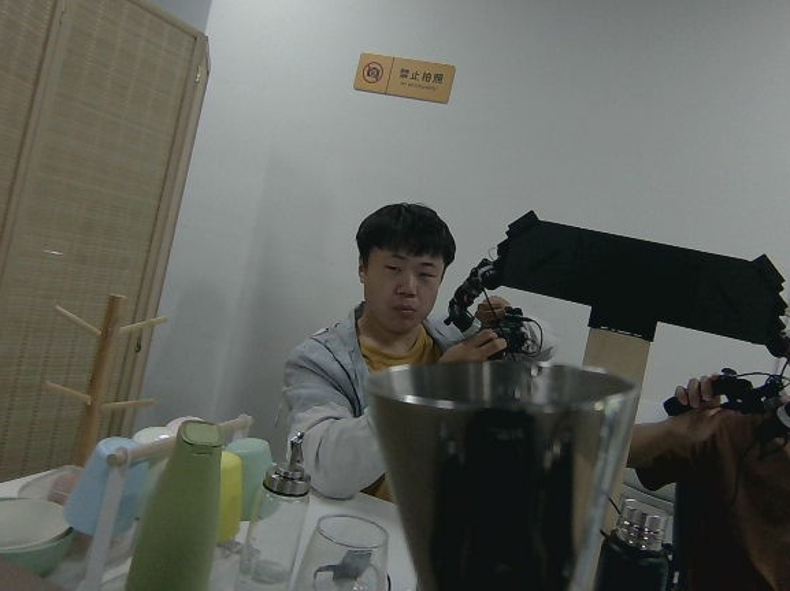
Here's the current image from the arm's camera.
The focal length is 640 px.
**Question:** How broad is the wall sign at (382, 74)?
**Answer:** It's about 6.0in across.

